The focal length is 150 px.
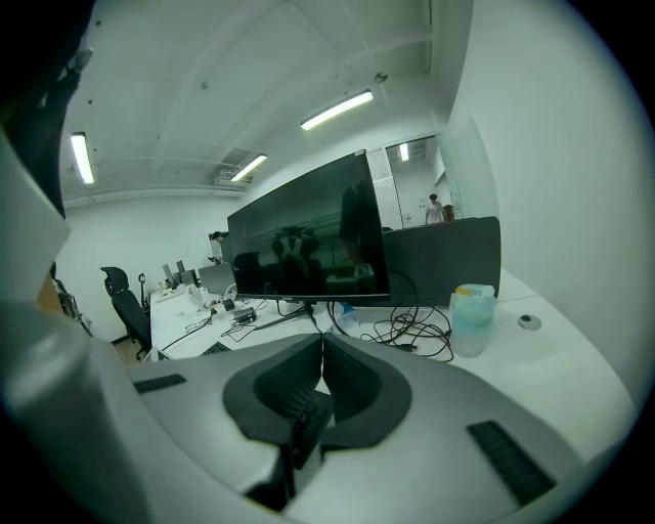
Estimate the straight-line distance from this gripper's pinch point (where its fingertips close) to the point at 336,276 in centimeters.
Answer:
28.1

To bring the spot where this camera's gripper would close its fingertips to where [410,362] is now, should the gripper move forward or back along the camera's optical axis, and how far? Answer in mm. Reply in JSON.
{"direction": "back", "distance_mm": 46}

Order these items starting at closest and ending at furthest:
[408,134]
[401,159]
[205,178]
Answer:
[408,134], [401,159], [205,178]

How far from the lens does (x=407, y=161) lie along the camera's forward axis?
92.39 inches

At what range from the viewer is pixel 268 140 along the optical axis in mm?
3005

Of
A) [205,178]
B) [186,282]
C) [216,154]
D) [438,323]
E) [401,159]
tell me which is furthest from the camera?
[205,178]

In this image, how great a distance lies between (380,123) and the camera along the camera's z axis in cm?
217.0

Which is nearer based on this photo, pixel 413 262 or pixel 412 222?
pixel 413 262

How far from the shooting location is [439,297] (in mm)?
373

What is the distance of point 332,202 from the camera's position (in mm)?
368

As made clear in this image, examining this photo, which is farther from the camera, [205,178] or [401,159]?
[205,178]

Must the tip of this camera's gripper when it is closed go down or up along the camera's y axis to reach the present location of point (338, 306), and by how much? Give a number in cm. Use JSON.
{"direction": "down", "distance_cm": 9.4}

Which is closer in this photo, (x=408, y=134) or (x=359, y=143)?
(x=408, y=134)

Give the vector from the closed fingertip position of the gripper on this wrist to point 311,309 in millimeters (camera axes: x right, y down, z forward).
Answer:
(-46, 139, 451)

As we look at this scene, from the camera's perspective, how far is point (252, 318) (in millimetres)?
596

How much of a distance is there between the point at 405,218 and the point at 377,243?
2788mm

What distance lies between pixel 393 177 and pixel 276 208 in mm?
2751

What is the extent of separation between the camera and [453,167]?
179.9cm

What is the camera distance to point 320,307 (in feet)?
1.575

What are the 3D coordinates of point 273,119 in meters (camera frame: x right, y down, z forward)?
(-1.044, -2.787, 2.373)

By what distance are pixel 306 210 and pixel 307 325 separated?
0.368m

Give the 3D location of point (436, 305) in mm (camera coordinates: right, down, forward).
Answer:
(320, 137, 380)

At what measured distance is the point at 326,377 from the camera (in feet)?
0.316

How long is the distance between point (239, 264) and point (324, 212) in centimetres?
43.0

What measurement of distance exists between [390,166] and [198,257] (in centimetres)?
488.1

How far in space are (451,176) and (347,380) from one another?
10.146ft

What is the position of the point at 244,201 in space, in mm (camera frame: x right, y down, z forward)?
(-2516, -1759, 4258)
